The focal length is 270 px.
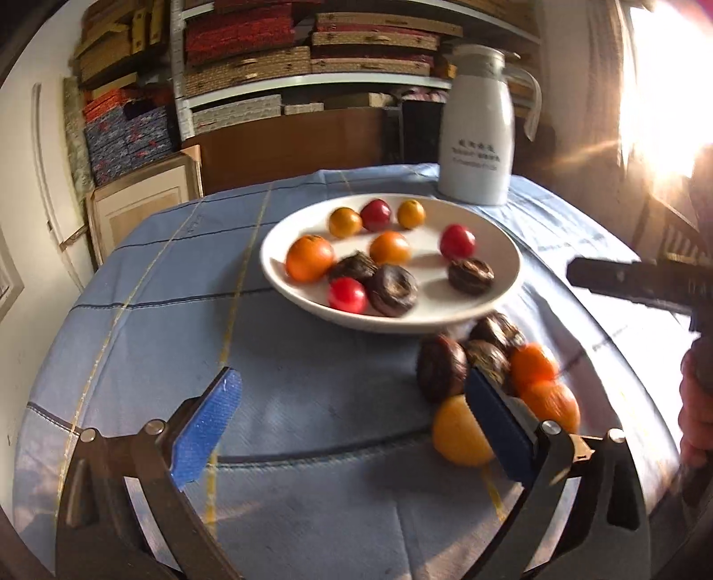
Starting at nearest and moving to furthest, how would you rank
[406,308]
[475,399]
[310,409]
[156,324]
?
[475,399]
[310,409]
[406,308]
[156,324]

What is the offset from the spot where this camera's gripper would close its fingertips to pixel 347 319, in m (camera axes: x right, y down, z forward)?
(-0.003, -0.019, 0.040)

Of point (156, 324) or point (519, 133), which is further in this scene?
point (519, 133)

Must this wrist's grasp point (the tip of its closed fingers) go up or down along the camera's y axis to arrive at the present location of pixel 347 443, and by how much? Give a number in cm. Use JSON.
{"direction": "down", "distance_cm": 5.2}

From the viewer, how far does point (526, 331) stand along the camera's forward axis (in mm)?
201

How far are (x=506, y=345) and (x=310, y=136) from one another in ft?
3.649

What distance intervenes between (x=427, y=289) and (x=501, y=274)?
0.076 meters

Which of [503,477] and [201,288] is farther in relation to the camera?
[201,288]

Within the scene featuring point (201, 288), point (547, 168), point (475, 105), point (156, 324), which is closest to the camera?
point (156, 324)

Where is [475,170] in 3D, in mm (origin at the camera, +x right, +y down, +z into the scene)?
(207, -208, 394)

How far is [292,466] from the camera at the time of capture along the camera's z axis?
0.131m

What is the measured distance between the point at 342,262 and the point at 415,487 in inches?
6.87

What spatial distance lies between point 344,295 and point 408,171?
1.612 feet

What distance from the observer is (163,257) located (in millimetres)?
324

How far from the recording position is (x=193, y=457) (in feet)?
0.209

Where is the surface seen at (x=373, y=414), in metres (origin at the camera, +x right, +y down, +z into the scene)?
(0.013, 0.074, 0.158)

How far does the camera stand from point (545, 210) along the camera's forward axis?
41.1 centimetres

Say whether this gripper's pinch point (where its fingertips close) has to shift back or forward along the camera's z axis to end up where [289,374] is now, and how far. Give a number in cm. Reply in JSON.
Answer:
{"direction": "forward", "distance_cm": 5.2}

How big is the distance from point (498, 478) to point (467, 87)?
19.99 inches

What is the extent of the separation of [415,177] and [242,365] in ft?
1.674

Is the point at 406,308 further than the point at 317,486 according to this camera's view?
Yes

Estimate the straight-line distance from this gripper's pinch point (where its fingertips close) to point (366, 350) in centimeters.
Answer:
6.9

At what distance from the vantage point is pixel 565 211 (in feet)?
1.319

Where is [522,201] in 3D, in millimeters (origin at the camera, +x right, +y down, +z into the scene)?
(337, -183, 447)

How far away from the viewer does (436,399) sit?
146mm

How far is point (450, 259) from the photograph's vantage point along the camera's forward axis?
10.32 inches

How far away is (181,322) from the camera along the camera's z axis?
0.224m
